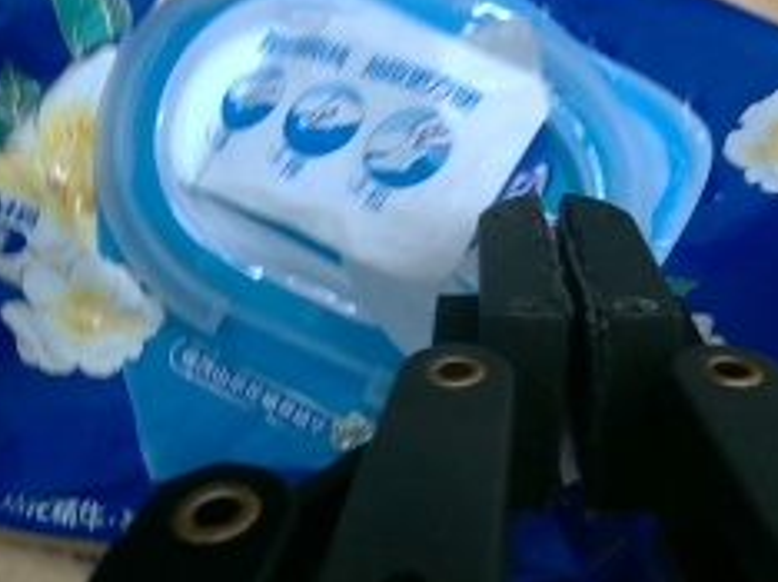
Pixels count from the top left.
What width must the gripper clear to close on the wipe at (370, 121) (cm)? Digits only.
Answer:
6.2
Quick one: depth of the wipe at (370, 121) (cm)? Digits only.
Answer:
12.7
